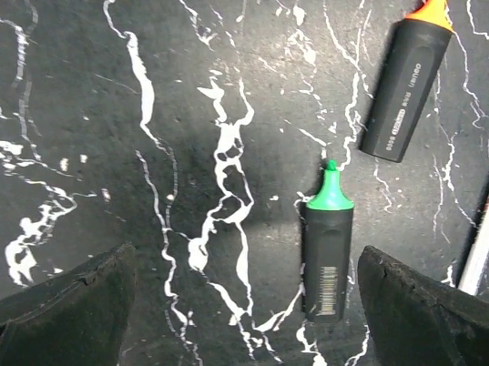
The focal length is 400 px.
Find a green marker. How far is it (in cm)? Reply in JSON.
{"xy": [331, 207], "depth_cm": 22.1}
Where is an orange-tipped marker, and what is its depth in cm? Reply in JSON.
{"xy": [424, 29], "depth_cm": 20.0}
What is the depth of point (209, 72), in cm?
21.6
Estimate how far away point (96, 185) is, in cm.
22.6
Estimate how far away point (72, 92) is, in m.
0.214
